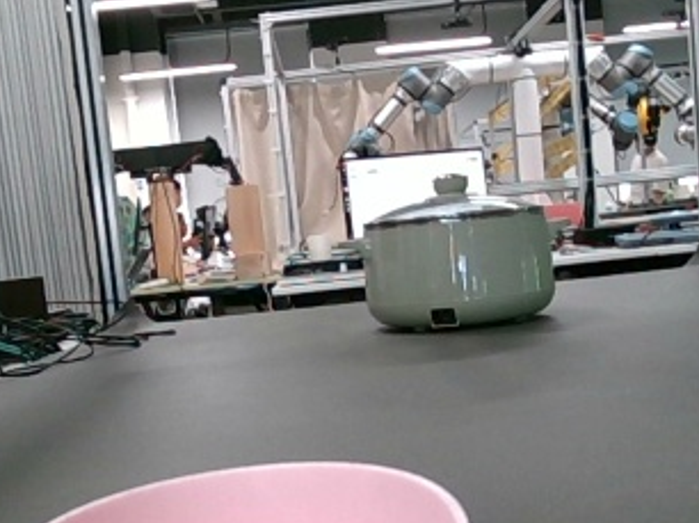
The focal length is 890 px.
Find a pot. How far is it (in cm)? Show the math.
Position in the image: (453, 261)
Endpoints: (365, 260), (549, 242)
Apparent size = √((549 - 365)² + (260 - 242)²) = 185 px
Physical size ≈ 23.2 cm
Depth = focal length × physical size / apparent size = 890 × 23.2 / 185 = 111.6 cm
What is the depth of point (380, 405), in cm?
67.6
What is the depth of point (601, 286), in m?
1.394
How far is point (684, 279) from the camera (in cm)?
141.3
